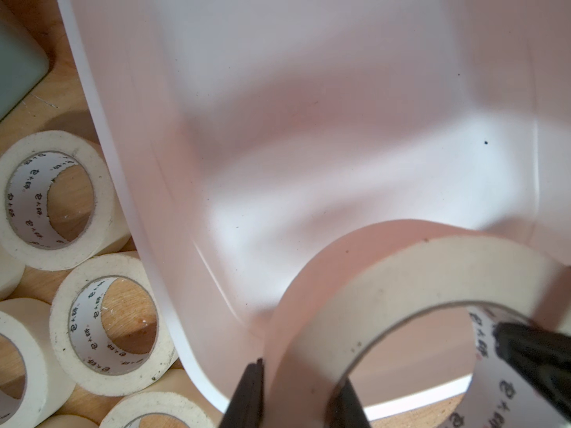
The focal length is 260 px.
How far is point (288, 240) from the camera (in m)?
0.253
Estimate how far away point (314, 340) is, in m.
0.066
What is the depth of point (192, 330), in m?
0.177
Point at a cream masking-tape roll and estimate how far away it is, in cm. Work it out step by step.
Pixel: (28, 169)
Opposite edges: (29, 136), (73, 267)
Span in the image = √((73 - 29)² + (267 - 136)²) = 138 px
Physical span ≈ 11.3 cm
Depth = focal length · physical span / span in the image = 260 · 11.3 / 138 = 21.3 cm
